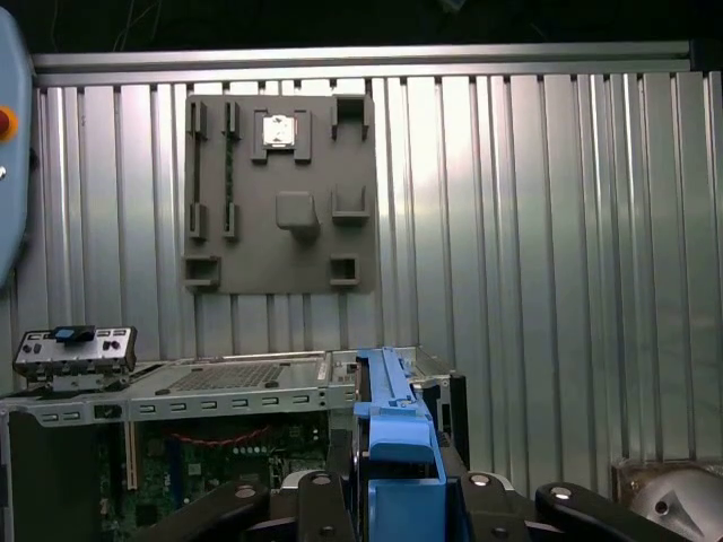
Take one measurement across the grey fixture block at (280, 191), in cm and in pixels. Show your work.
Actual span ≈ 21.4 cm
Edge pixels: (280, 96), (280, 293)
Span in the image = 293 - 96 = 197 px
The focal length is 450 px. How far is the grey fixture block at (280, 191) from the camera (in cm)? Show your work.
Distance = focal length * actual span / span in the image = 450 * 21.4 / 197 = 48.9 cm
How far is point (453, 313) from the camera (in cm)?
50.3
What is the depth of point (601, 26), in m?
1.357
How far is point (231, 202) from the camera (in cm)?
47.6
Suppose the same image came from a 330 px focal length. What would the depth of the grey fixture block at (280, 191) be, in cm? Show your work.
Distance = focal length * actual span / span in the image = 330 * 21.4 / 197 = 35.8 cm
